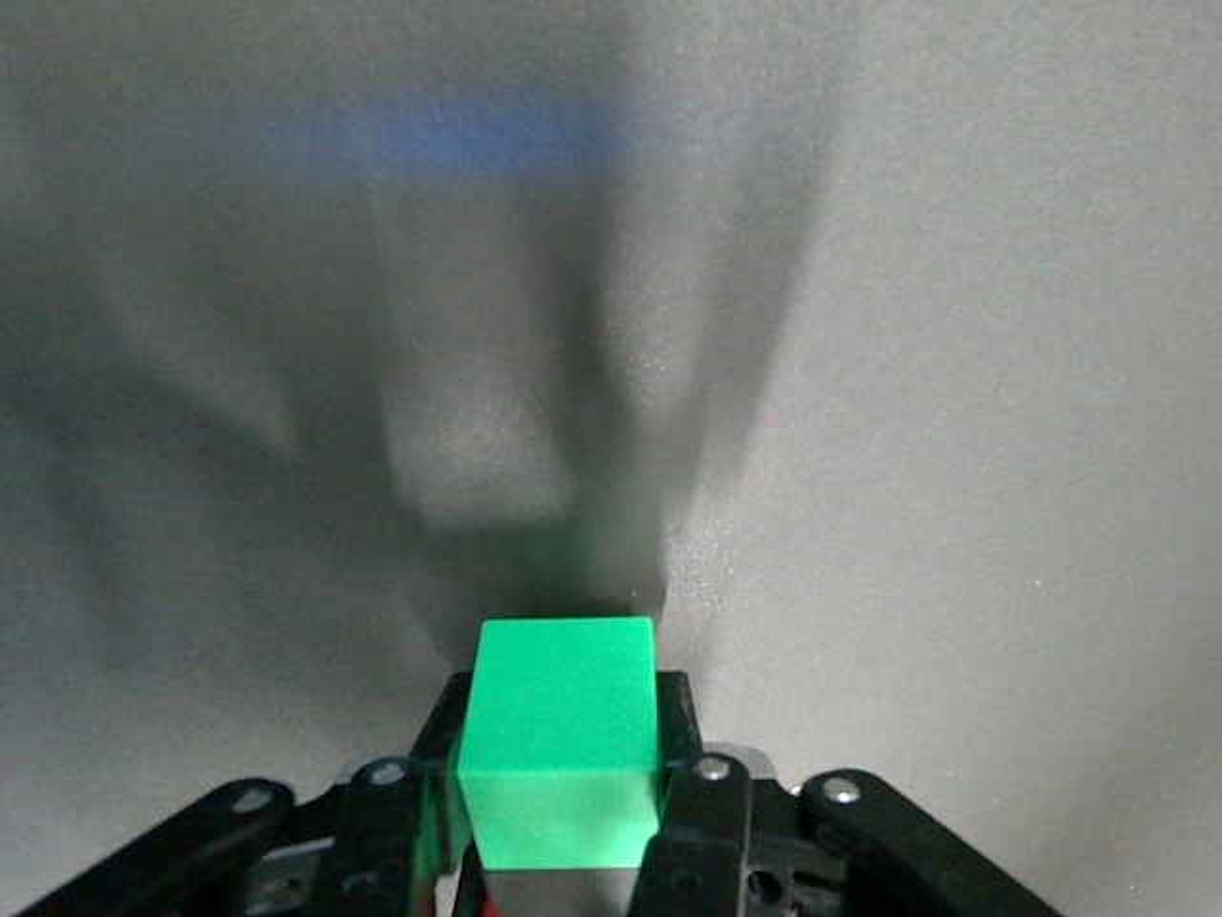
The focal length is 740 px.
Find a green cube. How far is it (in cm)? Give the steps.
Position in the image: (558, 759)
Edge pixels: (555, 620), (560, 869)
Apparent span = sqrt((560 - 555)**2 + (869 - 620)**2) = 249 px
Real span ~ 4.5 cm
Distance = focal length * real span / apparent span = 740 * 4.5 / 249 = 13.4 cm
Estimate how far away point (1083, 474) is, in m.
0.150
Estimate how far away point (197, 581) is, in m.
0.147
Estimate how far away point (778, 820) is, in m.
0.111
